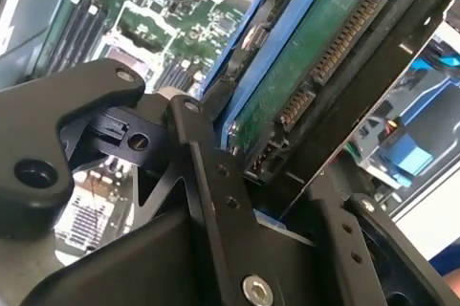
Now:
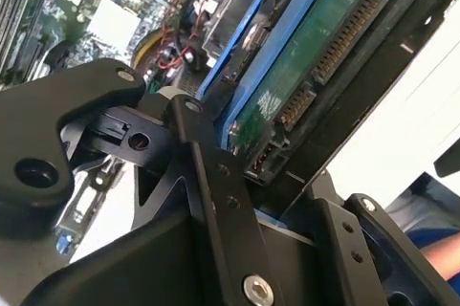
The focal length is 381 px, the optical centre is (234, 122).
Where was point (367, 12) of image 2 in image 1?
moved
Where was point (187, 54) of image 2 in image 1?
hidden
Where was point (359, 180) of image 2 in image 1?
[430, 223]
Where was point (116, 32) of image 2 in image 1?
hidden
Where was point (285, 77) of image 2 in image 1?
moved
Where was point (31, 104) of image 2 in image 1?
on the gripper
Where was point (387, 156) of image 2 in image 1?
[458, 204]
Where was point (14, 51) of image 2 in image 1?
hidden
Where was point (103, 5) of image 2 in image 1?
hidden
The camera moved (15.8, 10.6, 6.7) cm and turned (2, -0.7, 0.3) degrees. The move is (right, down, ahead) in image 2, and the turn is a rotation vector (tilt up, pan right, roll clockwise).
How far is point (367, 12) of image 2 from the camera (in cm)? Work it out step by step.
Match in image 1: it moved, so can't triangulate
Depth by eye ~ 9.5 cm
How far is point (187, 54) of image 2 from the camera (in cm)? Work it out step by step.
Match in image 1: hidden, so can't triangulate
Depth by eye ~ 38.2 cm
